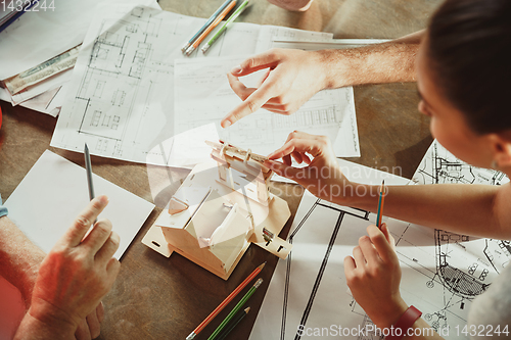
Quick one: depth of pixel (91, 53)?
It's 79.9 cm away.
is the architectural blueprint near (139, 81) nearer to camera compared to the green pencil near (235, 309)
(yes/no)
no
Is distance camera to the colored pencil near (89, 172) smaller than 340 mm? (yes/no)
no
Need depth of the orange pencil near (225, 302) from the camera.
59.6 cm or so.
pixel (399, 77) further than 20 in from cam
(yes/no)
yes
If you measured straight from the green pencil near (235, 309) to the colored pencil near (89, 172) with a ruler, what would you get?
I get 28.7 cm.
